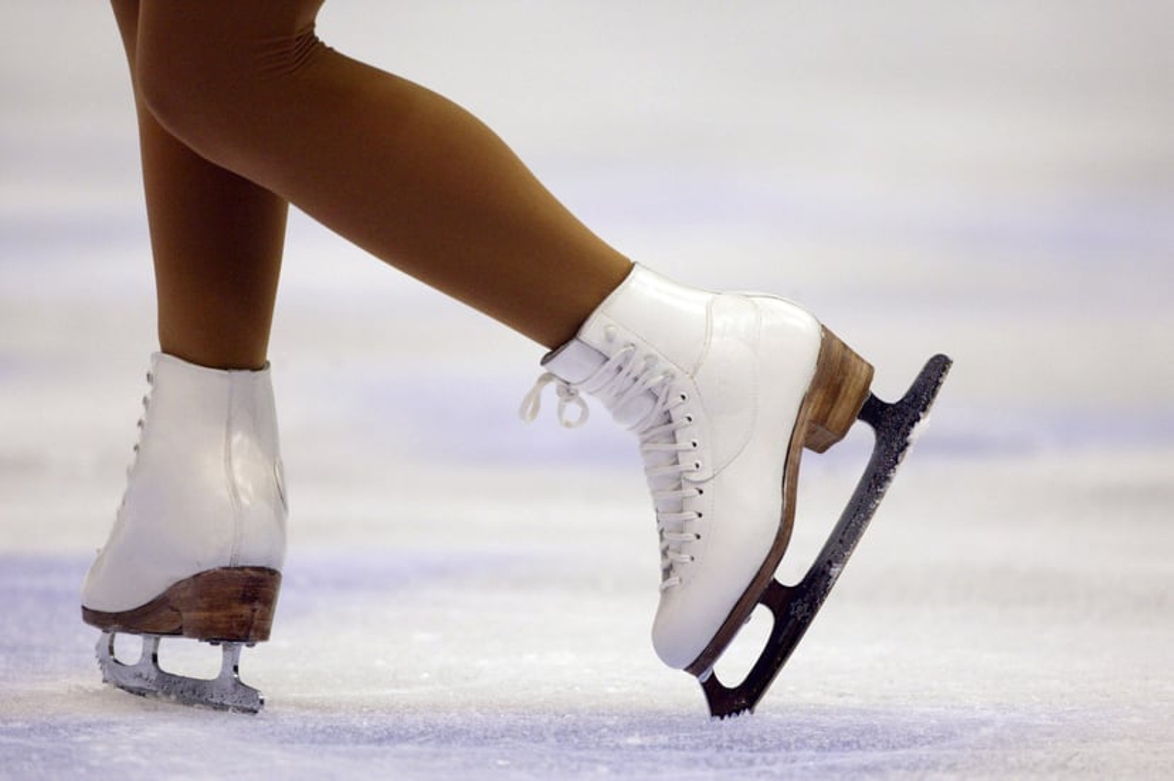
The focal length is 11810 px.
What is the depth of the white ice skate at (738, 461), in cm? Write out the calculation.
Edges: (933, 355), (738, 715)
True size ≈ 28.6 cm
Size in the image = √((933 - 738)² + (715 - 355)²) = 409 px
Depth = focal length · true size / size in the image = 11810 · 28.6 / 409 = 825.8 cm
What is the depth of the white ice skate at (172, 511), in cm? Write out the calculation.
Edges: (219, 369), (170, 701)
True size ≈ 23.7 cm
Size in the image = √((219 - 170)² + (701 - 369)²) = 336 px
Depth = focal length · true size / size in the image = 11810 · 23.7 / 336 = 833.0 cm
